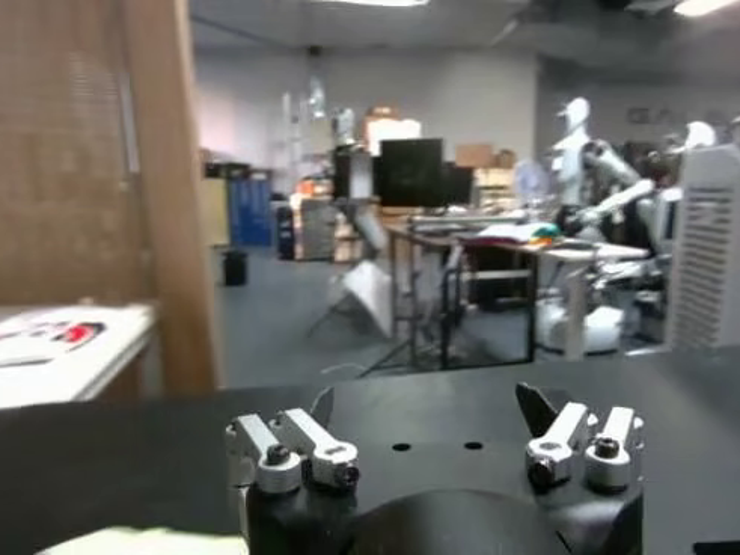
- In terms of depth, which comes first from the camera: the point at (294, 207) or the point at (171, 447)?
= point at (171, 447)
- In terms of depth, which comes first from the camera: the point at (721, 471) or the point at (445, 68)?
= point at (721, 471)
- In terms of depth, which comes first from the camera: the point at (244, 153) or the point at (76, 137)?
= point at (76, 137)
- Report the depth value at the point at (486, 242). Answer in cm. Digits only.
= 211
